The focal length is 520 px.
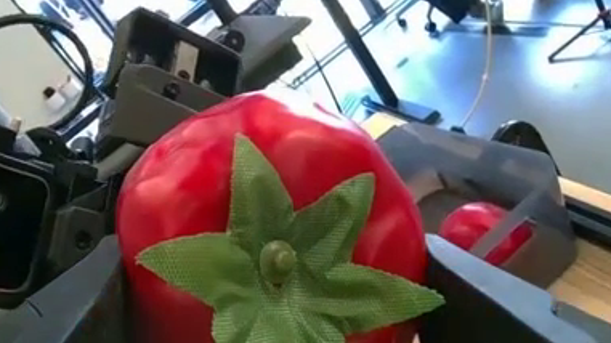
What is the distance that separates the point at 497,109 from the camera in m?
2.13

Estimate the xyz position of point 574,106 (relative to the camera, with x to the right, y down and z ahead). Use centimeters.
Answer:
(91.1, -22.3, 189.8)

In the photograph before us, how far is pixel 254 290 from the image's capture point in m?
0.09

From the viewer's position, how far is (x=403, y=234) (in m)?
0.10

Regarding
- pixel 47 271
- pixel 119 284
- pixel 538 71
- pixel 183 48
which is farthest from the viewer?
pixel 538 71

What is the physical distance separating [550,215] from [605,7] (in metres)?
2.29

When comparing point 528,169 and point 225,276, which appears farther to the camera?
point 528,169

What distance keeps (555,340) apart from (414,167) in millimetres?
487

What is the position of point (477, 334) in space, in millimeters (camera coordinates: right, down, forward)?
(26, 25, 85)

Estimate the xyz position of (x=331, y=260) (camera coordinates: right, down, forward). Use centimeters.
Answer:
(0.4, 1.5, 8.8)

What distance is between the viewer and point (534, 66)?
2.23 m

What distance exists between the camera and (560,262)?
391mm

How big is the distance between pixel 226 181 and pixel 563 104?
6.800 feet

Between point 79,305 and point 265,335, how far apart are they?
3.0 cm

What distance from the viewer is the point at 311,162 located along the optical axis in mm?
91

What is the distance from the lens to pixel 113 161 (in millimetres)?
183

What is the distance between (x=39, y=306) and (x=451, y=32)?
9.781 ft

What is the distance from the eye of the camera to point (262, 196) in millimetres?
86

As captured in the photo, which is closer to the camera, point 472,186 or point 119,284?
point 119,284

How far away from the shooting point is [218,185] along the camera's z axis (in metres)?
0.09

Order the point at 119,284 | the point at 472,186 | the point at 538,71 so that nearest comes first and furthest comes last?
the point at 119,284 → the point at 472,186 → the point at 538,71

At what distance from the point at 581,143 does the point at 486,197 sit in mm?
1455
